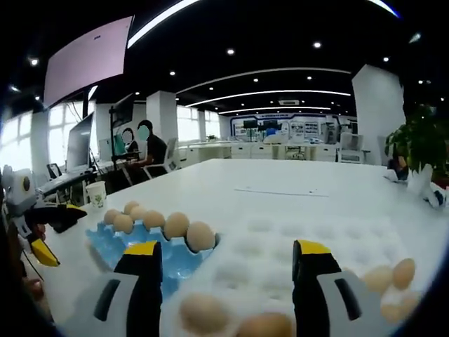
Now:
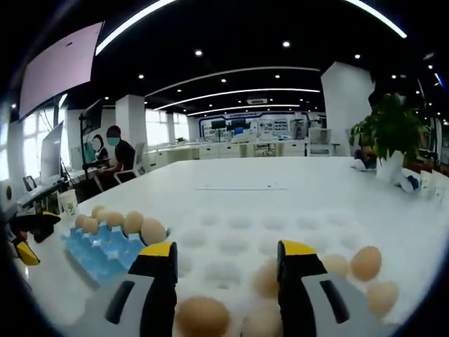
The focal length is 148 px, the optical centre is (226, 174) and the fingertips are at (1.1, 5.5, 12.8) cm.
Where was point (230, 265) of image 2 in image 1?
[286, 274]
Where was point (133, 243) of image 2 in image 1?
[177, 248]
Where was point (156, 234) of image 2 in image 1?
[204, 238]
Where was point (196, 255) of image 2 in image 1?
[250, 263]
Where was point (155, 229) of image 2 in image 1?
[202, 234]
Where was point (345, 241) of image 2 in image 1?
[385, 252]
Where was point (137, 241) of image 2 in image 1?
[181, 246]
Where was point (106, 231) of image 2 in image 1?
[142, 231]
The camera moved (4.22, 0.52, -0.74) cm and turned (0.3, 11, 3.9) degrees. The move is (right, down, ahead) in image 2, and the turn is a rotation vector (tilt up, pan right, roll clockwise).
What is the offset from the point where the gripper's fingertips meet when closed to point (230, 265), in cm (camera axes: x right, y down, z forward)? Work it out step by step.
Same point in image 1: (286, 274)
Lens distortion: too large to triangulate
Depth by eye ≈ 13.8 cm
Right of the camera ≈ 0.4 cm
Down from the camera ≈ 9.7 cm
From the fingertips = (right, down, depth) − fingertips = (0.4, 9.7, 13.8) − (1.1, 5.5, 12.8) = (-0.7, 4.2, 1.0) cm
Between the fingers? no
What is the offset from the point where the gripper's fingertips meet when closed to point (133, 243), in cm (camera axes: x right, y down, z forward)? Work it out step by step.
Same point in image 1: (177, 248)
Lens distortion: too large to triangulate
Depth by eye ≈ 16.4 cm
Right of the camera ≈ -13.3 cm
Down from the camera ≈ 10.0 cm
From the fingertips = (right, down, depth) − fingertips = (-13.3, 10.0, 16.4) − (1.1, 5.5, 12.8) = (-14.4, 4.5, 3.6) cm
Between the fingers? no
